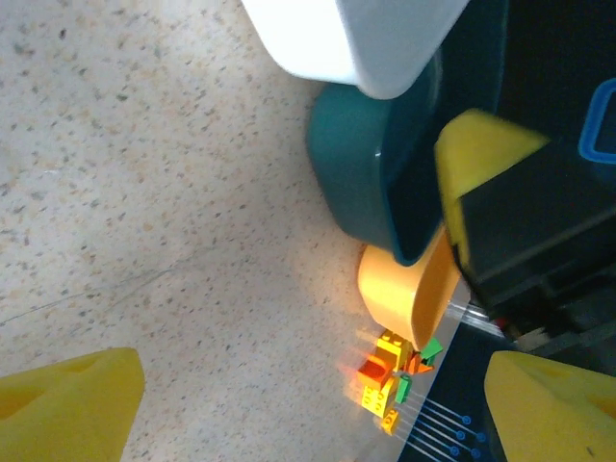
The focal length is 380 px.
Distance of the spot at pixel (46,196) from the lens (cm)? Just the number.
=> 14.2
So how far away from us is the spot at pixel (301,63) in this picture (cm)? Just the number.
=> 18.5
whats closer to the camera the spot at pixel (542,315) or the spot at pixel (280,438)
=> spot at pixel (542,315)
